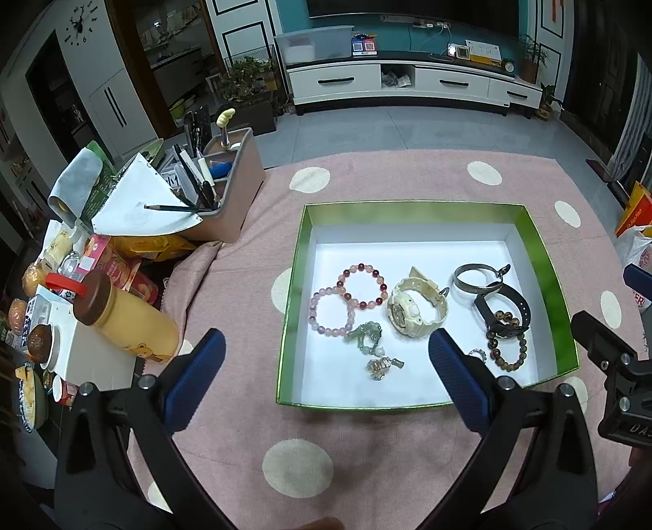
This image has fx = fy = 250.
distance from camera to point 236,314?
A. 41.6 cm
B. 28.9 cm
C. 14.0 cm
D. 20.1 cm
B
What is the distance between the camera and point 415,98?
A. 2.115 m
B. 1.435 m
B
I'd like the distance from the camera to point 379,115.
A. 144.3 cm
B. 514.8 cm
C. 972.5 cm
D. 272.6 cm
A
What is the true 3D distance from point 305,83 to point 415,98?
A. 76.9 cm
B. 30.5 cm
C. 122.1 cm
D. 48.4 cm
A
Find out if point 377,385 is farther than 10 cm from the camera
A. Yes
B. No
A
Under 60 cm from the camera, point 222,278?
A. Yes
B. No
A
